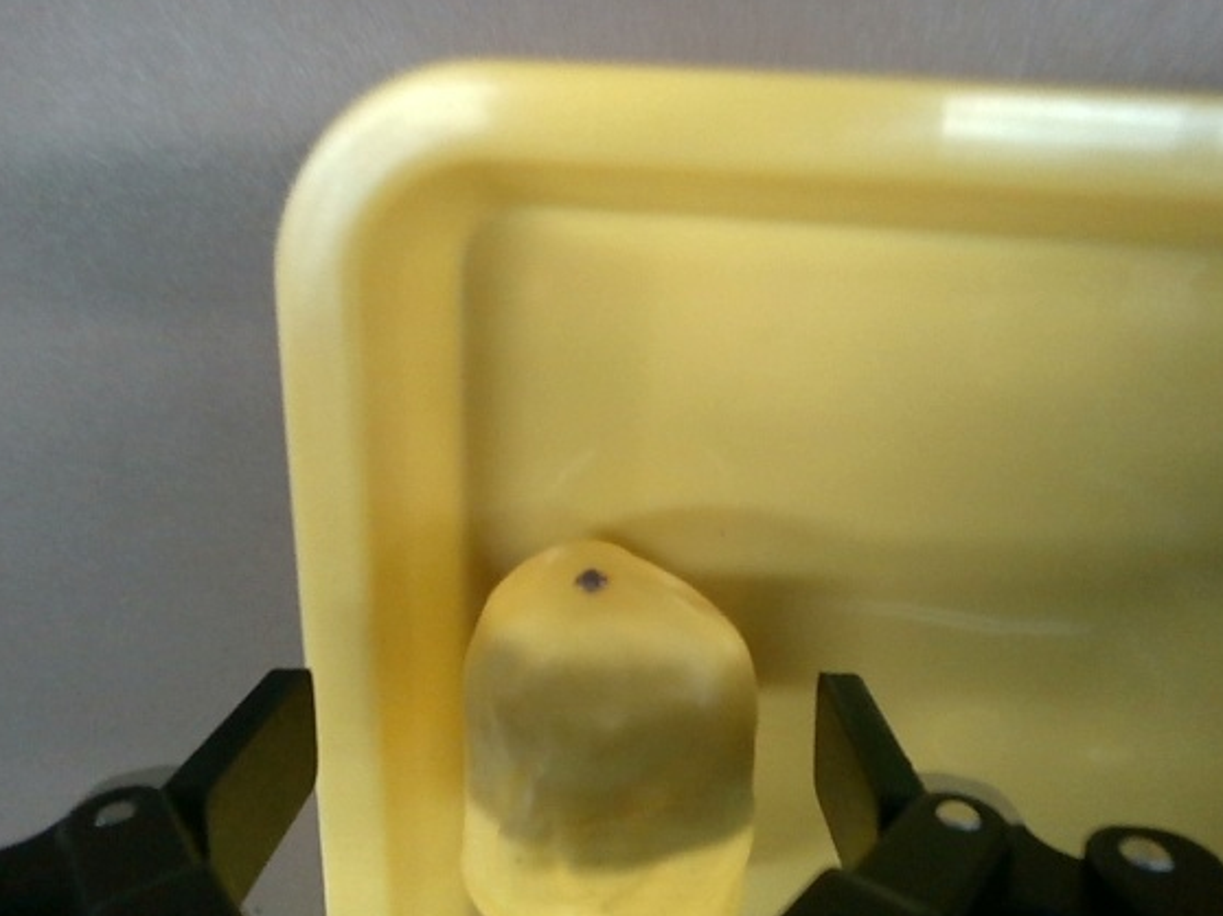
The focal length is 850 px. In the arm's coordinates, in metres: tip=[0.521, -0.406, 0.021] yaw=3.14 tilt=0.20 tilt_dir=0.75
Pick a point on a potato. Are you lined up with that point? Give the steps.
Potato: at (610, 737)
Where the gripper would land: (567, 727)
Error right in the picture ≈ 0.011 m
Error up in the picture ≈ 0.009 m
Picture right, in the arm's axes = (cos(yaw), sin(yaw)) = (cos(3.14), sin(3.14)) = (-1.000, 0.002)
Picture up, in the arm's axes = (-sin(yaw), cos(yaw)) = (-0.002, -1.000)
Move = error right × picture right + error up × picture up = 0.011 × (-1.000, 0.002) + 0.009 × (-0.002, -1.000) = (-0.011, -0.009) m
Target = tip + move = (0.521, -0.406) + (-0.011, -0.009) = (0.510, -0.415) m
Length of the move = √((-0.011)² + (-0.009)²) = 0.014 m
Lined up (within 0.02 m)? 0.014 < 0.02, so yes
